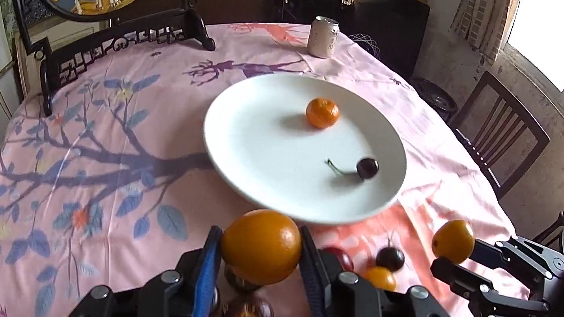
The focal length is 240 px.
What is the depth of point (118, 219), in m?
0.218
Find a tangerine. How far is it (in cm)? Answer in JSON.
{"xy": [261, 246], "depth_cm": 9.9}
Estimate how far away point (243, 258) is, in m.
0.100
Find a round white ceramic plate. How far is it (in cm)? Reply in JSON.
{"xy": [263, 146], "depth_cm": 29.2}
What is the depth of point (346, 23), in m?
1.066
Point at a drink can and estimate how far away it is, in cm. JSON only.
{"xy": [322, 36], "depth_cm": 46.1}
